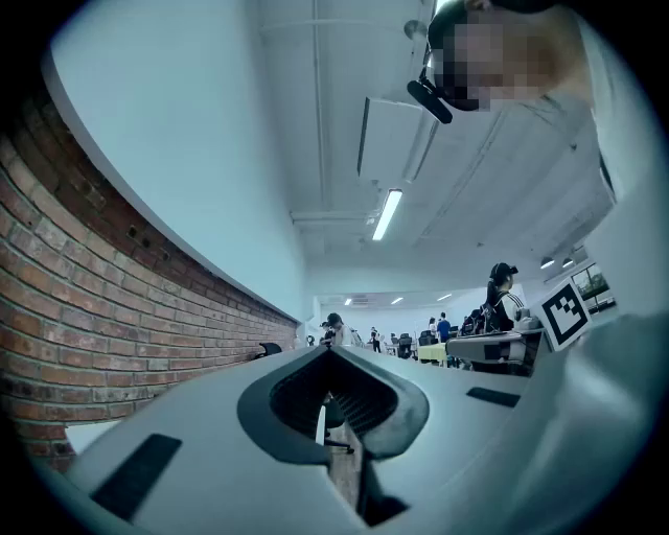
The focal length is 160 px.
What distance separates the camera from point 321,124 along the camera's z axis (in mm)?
1404

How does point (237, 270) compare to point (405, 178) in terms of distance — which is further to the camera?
point (405, 178)

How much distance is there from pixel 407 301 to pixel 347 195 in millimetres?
4056

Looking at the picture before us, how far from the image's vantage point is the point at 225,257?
0.81 meters

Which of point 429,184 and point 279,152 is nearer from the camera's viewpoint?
point 279,152

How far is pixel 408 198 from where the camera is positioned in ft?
8.90

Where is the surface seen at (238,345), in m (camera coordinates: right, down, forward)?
(-0.771, 0.626, 1.098)

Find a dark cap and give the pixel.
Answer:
(502,271)

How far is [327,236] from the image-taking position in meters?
3.46

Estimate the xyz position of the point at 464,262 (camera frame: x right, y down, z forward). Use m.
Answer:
(4.035, -0.176, 4.067)

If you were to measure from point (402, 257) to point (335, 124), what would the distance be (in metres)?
3.44

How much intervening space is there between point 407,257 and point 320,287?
2456 millimetres

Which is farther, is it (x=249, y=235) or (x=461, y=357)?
(x=249, y=235)

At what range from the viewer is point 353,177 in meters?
2.27

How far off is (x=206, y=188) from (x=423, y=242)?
4.91m

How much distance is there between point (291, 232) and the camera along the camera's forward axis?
7.674 ft

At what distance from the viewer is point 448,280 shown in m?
3.86

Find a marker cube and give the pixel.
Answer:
(566, 311)

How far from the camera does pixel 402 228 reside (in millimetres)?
3543
